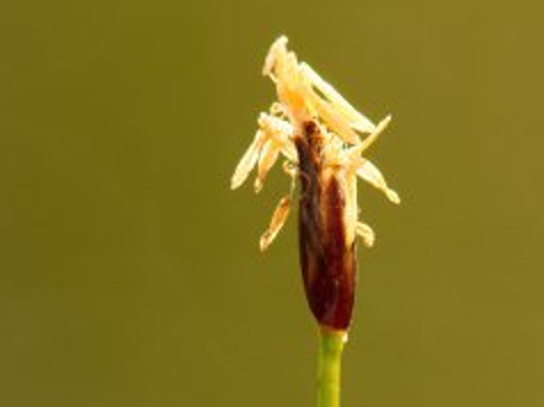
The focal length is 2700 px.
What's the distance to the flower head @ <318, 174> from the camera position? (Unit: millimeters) 120 millimeters
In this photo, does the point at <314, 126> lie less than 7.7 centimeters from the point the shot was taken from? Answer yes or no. no
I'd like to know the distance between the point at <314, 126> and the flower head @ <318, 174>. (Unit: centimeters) 0.3 centimeters
